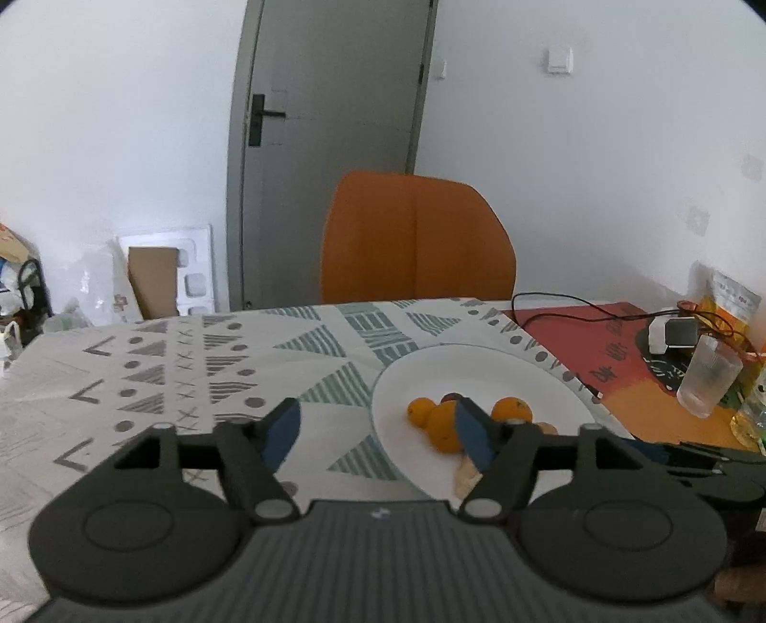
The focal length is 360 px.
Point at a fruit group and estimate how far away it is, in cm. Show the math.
Location: (419, 409)
Endpoints: (412, 424), (426, 398)
Span in pixels = √((426 - 412)² + (424 - 398)²) = 30 px
Actual span ≈ 2.5 cm
Depth = focal length · actual span / span in pixels = 360 · 2.5 / 30 = 30.0 cm
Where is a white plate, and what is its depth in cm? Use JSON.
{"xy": [485, 375], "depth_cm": 35.7}
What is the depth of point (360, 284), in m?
0.699
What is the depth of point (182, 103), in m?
1.133
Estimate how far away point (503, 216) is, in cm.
118.4
